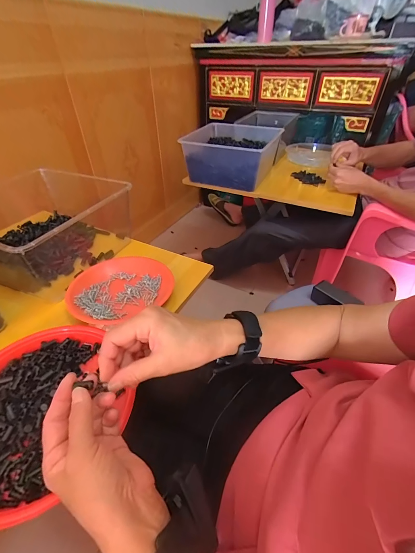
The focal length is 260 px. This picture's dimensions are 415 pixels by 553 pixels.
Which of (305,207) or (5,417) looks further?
(305,207)

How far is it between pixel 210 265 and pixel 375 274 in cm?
97.8

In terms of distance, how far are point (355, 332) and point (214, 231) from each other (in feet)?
4.865

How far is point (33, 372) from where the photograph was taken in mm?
374

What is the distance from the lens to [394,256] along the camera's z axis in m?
0.934

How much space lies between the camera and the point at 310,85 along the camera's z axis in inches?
52.39

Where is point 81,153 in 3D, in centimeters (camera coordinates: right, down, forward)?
(-48.7, -47.6, 101.4)

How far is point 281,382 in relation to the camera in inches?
16.22

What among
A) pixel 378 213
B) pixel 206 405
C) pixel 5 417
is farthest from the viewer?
pixel 378 213

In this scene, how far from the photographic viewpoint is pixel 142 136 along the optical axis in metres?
1.337

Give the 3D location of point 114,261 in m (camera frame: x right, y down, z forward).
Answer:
(-0.202, -0.032, 0.571)

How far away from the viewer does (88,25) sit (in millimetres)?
903

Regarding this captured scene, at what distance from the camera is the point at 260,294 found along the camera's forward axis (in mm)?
1247

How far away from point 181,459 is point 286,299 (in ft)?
1.741

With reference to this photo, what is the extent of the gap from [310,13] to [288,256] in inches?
46.32

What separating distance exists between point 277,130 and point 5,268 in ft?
3.283

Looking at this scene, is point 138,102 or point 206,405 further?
point 138,102

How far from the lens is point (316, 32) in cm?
130.9

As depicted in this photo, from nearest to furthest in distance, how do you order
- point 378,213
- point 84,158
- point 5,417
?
point 5,417 < point 378,213 < point 84,158

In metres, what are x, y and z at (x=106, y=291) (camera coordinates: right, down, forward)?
(-0.202, 0.029, 0.525)

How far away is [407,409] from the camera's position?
224 millimetres

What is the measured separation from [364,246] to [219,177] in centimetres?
56.1
